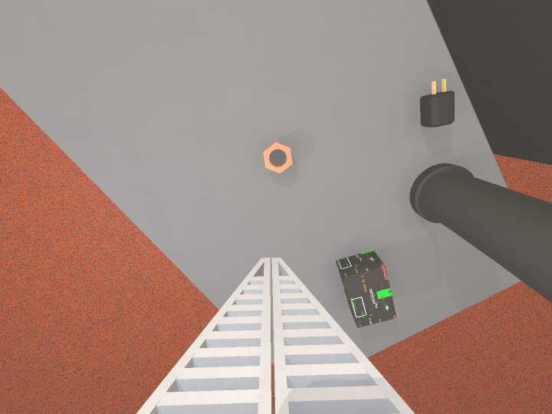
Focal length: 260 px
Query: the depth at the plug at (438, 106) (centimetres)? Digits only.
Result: 32.8
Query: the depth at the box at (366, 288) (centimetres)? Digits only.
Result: 40.2
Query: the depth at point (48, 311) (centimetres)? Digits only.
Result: 123.8
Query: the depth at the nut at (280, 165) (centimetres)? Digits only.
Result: 37.1
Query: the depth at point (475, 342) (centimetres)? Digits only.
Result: 131.1
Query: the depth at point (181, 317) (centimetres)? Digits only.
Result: 125.3
